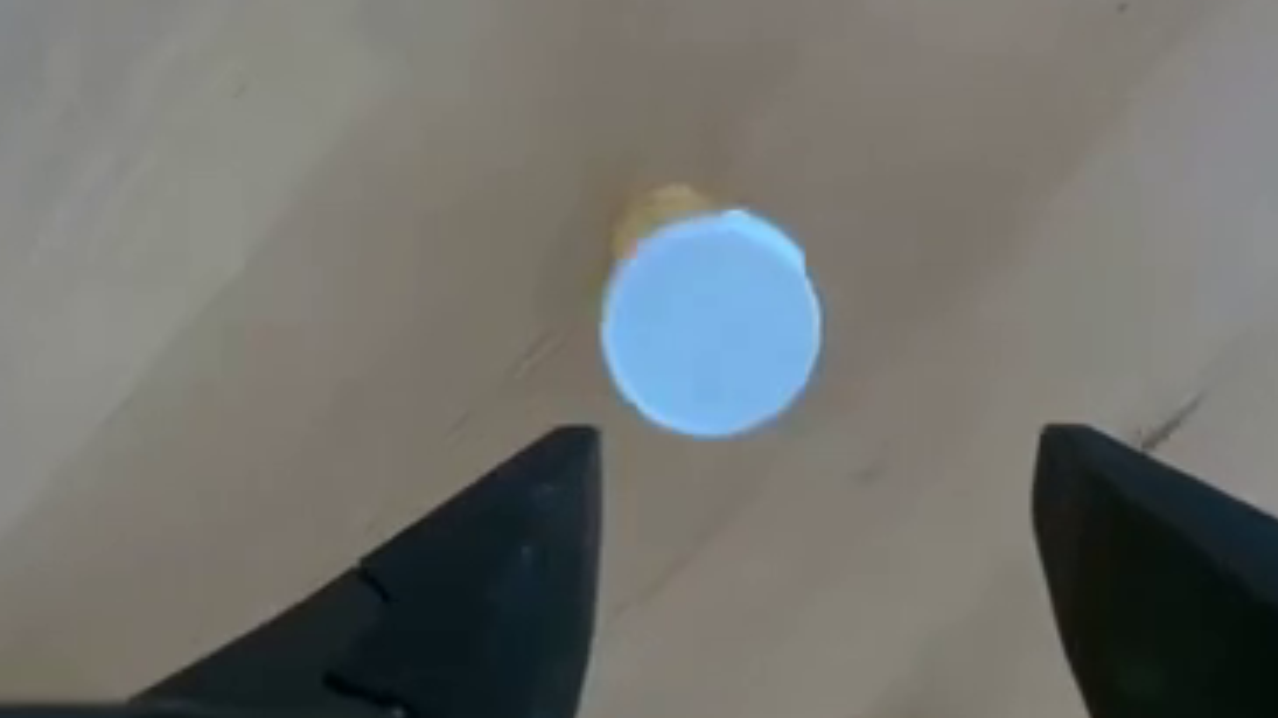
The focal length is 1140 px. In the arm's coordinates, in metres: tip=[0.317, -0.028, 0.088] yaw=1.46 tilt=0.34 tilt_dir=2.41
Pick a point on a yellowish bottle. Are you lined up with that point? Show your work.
Yellowish bottle: pixel (712, 327)
Spot straight below the gripper: (724, 420)
Offset right in the picture ≈ -0.001 m
Offset up in the picture ≈ 0.013 m
Picture right, in the arm's axes = (cos(yaw), sin(yaw)) = (cos(1.46), sin(1.46)) = (0.111, 0.994)
Picture up, in the arm's axes = (-sin(yaw), cos(yaw)) = (-0.994, 0.111)
Move = offset right × picture right + offset up × picture up = -0.001 × (0.111, 0.994) + 0.013 × (-0.994, 0.111) = (-0.013, 0.000) m
Target = tip + move = (0.317, -0.028) + (-0.013, 0.000) = (0.304, -0.028) m
Distance to move = √((-0.013)² + 0.000²) = 0.013 m
Lined up (within 0.02 m)? 0.013 < 0.02, so yes
